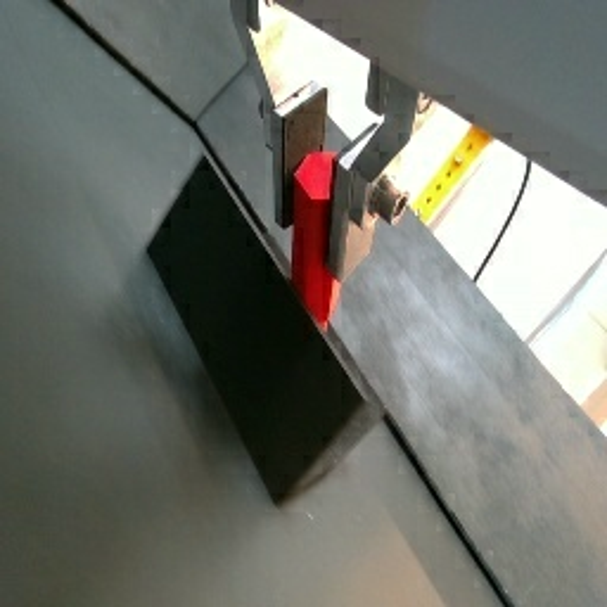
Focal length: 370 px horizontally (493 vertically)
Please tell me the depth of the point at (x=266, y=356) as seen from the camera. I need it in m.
0.156 metres
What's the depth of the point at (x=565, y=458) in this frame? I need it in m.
0.366 metres
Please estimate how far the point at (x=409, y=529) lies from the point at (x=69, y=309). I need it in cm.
21.9 centimetres
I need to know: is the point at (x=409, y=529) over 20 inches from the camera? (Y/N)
N
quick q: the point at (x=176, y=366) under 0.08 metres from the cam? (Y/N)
N
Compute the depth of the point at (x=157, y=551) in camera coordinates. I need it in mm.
96 millimetres
